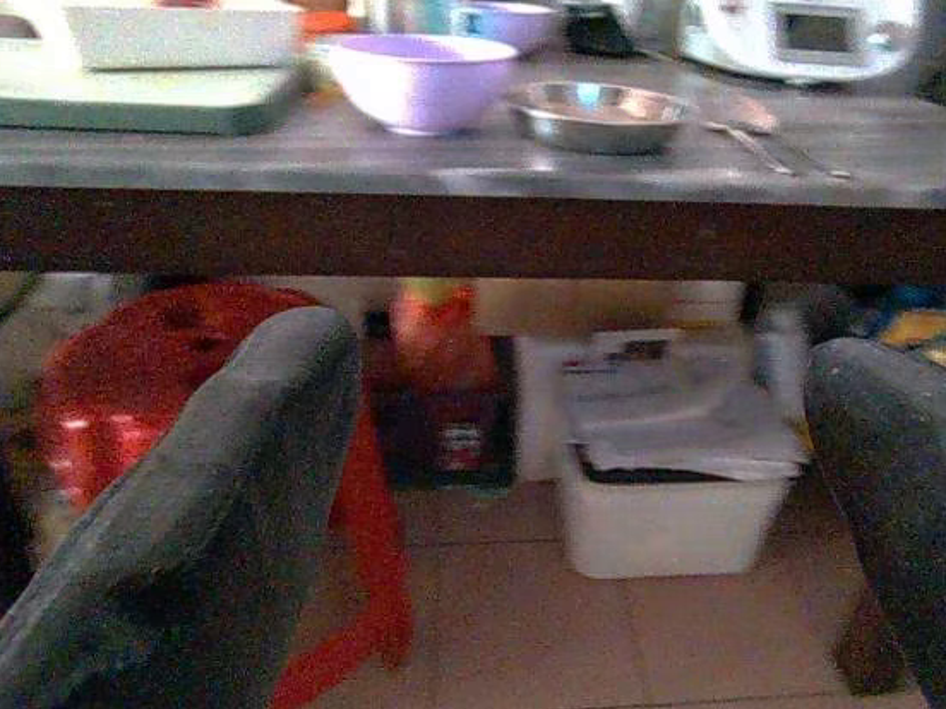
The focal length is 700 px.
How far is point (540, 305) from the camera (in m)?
1.08
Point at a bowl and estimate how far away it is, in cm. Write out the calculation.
Position in the image: (422, 84)
Endpoints: (340, 84), (508, 84)
Span in pixels = 508 - 340 = 168 px
Physical span ≈ 13.1 cm
Distance = focal length × physical span / span in pixels = 700 × 13.1 / 168 = 54.6 cm
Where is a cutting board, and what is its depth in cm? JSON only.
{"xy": [247, 101], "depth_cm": 53.3}
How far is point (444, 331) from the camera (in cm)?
115.0
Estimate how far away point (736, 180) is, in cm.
51.8
